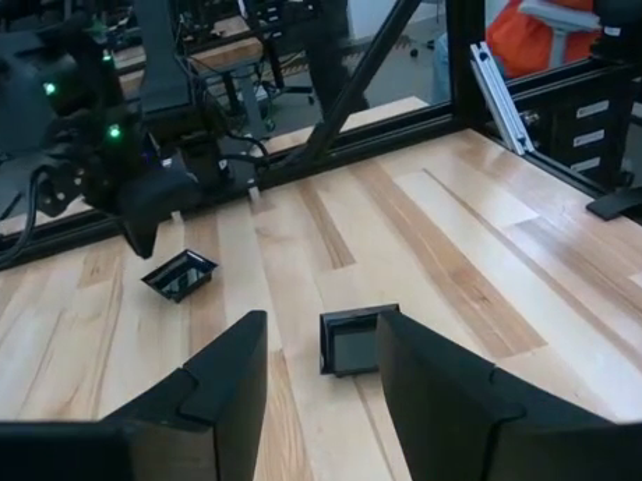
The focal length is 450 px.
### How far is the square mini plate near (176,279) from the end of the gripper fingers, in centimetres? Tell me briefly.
37.9 cm away.

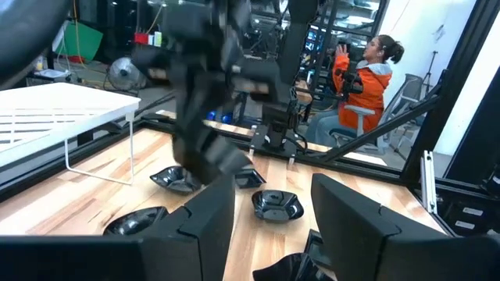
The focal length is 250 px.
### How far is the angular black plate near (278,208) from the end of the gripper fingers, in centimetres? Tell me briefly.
33.0 cm away.

